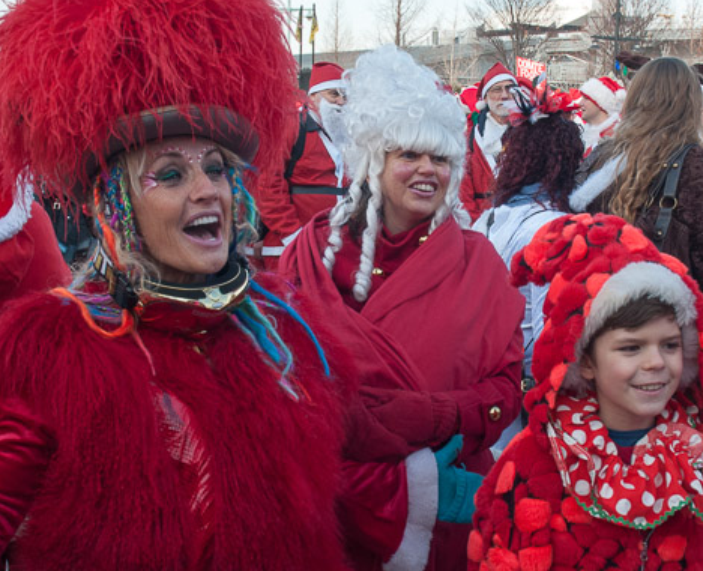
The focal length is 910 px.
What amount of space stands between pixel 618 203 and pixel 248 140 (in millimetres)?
2193

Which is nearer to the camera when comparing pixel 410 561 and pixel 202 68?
pixel 202 68

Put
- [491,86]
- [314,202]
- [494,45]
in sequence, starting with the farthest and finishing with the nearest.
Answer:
[494,45] → [491,86] → [314,202]

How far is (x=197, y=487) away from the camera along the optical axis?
1.76 metres

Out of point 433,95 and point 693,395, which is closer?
point 693,395

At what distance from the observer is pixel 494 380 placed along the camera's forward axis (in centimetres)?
269

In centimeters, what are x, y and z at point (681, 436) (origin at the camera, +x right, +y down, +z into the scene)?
(83, 38, 230)

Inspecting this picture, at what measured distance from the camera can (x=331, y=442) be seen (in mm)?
1986

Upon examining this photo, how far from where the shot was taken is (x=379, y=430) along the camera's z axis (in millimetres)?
2273

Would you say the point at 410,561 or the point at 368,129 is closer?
the point at 410,561

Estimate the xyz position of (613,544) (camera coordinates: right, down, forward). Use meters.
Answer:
(0.63, 0.63, 2.20)

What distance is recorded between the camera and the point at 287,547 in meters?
1.83

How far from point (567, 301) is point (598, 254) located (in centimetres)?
14

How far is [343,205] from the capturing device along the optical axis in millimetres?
3015

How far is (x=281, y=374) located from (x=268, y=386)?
0.19ft

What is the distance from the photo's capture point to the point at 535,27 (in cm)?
3464

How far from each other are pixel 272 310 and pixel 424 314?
2.38 feet

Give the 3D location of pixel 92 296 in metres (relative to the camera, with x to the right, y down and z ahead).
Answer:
(-0.52, 0.02, 1.83)

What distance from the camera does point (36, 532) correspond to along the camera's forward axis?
66.1 inches

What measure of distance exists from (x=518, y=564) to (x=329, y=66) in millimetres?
6274

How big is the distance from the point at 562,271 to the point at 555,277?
38mm

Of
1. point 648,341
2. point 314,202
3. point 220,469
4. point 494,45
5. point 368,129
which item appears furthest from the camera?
point 494,45

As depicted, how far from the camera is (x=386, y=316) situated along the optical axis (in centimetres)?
269
